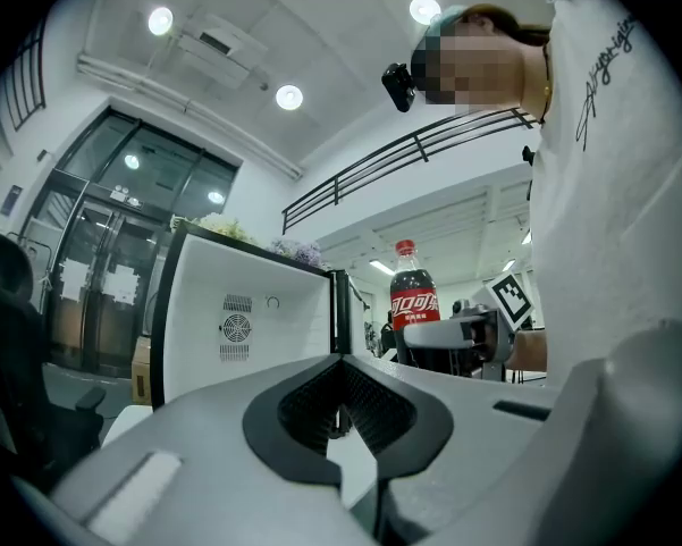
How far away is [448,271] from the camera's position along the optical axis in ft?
14.821

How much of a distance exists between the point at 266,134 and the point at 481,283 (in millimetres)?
7439

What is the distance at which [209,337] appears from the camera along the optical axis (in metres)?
0.392

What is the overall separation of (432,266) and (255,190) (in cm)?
463.1

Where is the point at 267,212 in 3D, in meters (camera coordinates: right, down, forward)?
(-1.602, -1.306, 3.445)

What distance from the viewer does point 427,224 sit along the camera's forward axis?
2576 mm

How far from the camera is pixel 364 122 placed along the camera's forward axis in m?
3.031

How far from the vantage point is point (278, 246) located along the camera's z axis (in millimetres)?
434

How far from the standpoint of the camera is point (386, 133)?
102.19 inches

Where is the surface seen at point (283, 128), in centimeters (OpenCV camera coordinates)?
(-132.6, -327.9, 310.5)

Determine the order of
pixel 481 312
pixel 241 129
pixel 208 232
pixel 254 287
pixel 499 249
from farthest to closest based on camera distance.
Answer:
pixel 499 249 → pixel 241 129 → pixel 254 287 → pixel 208 232 → pixel 481 312

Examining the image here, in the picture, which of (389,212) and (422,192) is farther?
(389,212)

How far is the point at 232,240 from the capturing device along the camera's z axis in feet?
1.022

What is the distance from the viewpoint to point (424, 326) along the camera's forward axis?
16.3 cm

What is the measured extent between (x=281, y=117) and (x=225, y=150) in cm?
142.0

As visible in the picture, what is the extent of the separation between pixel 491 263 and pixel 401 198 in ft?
12.915

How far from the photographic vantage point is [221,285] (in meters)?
0.451

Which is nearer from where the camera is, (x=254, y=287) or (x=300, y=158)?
(x=254, y=287)

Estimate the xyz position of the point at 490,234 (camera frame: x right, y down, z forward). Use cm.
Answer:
(280.5, -72.5, 255.3)

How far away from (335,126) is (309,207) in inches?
82.46

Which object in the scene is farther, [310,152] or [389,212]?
[310,152]

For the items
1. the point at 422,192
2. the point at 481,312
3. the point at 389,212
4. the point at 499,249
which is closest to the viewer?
the point at 481,312

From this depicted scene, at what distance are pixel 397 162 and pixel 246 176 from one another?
3.081m
